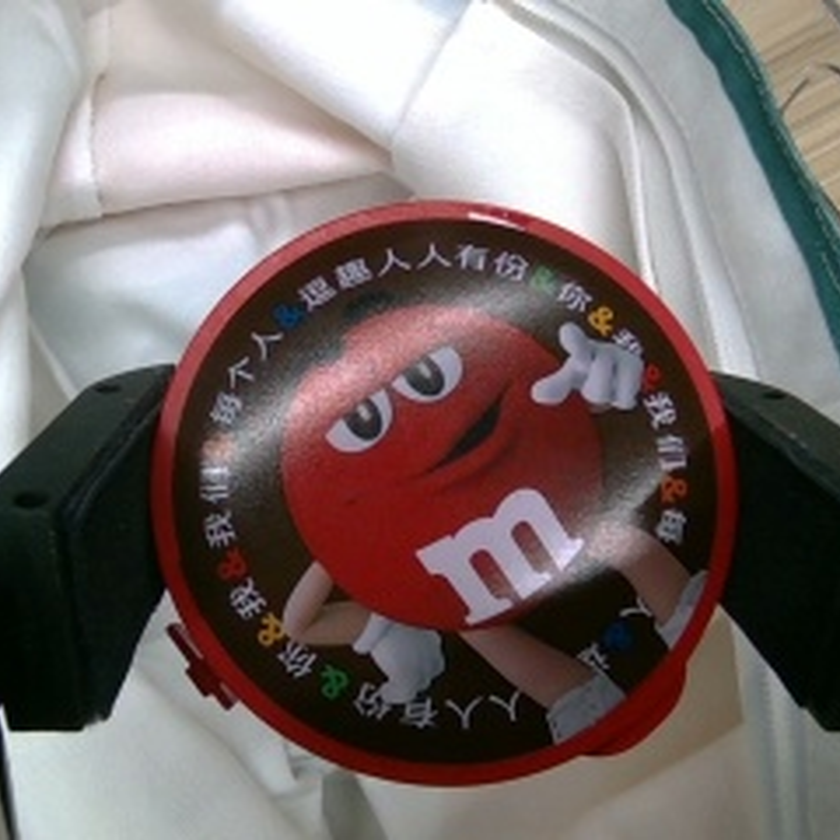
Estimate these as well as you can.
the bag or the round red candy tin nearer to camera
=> The round red candy tin.
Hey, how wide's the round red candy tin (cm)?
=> Approx. 6.4 centimetres.
